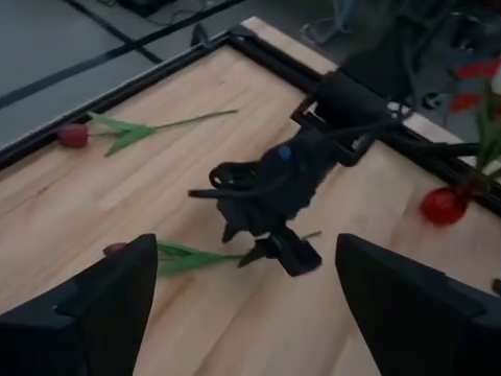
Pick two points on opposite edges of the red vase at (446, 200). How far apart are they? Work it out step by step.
True size ≈ 6.6 cm
Edges: (445, 187), (449, 223)
Apparent size = sqrt((449 - 445)^2 + (223 - 187)^2) = 36 px
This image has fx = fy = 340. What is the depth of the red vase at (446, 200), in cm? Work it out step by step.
Distance from the camera = focal length * true size / apparent size = 340 * 6.6 / 36 = 62.3 cm
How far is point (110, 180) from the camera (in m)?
0.521
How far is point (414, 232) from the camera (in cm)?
60.3
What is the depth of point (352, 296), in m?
0.096
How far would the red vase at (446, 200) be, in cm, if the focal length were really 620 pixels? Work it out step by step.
Distance from the camera = focal length * true size / apparent size = 620 * 6.6 / 36 = 113.7 cm
